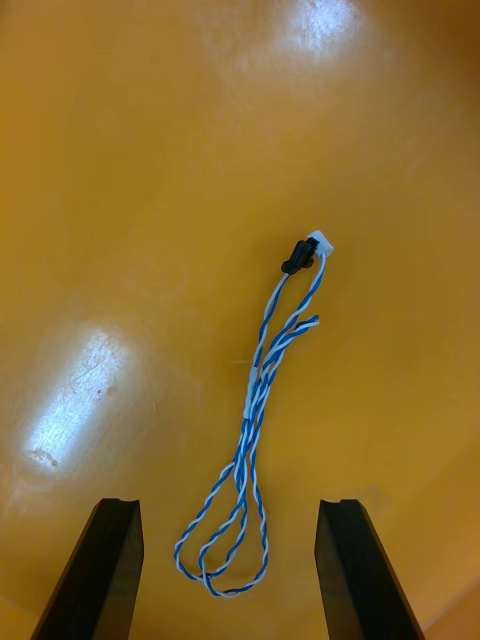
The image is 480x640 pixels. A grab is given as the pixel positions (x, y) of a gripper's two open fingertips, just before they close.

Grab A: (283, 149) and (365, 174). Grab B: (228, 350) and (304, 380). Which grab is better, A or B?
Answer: B

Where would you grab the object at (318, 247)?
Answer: [[225, 369], [298, 387]]

